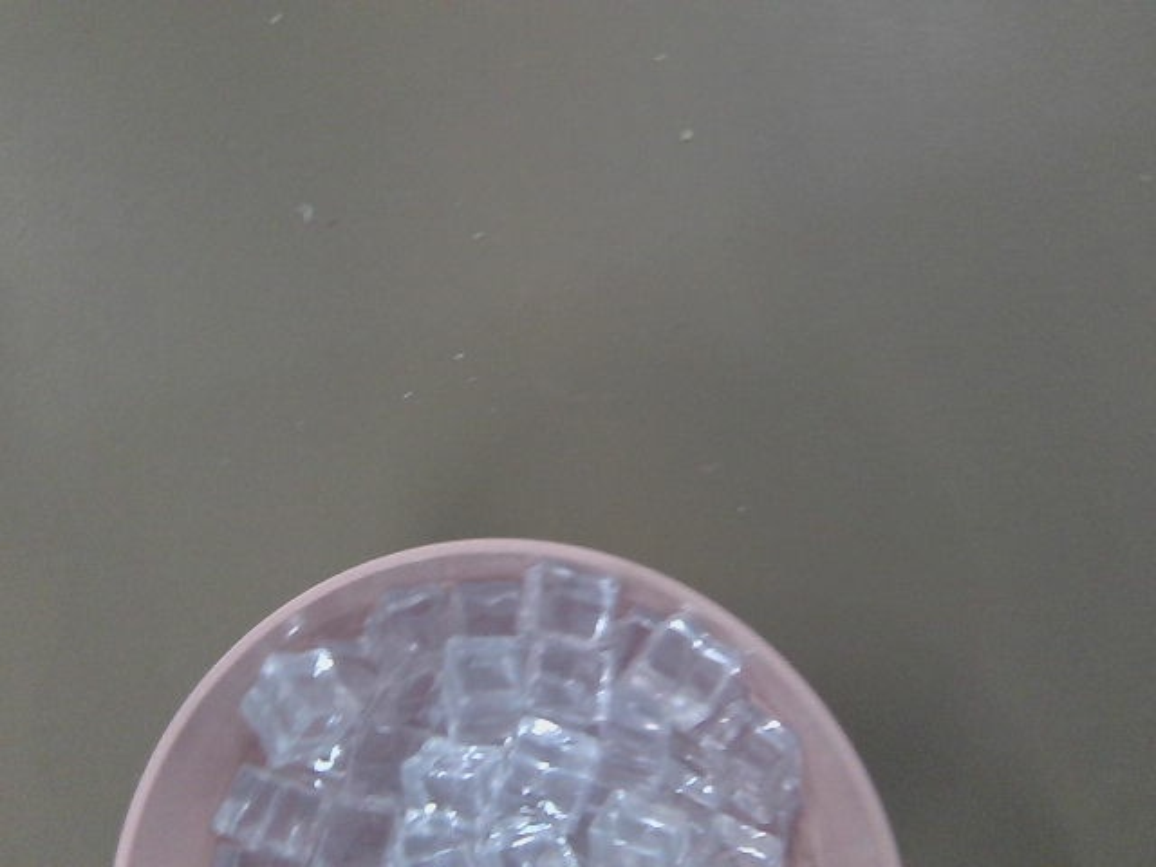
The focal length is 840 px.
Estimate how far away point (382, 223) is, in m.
0.331
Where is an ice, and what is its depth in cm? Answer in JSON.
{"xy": [568, 604], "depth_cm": 23.5}
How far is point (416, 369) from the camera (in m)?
0.324
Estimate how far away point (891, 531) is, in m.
0.309
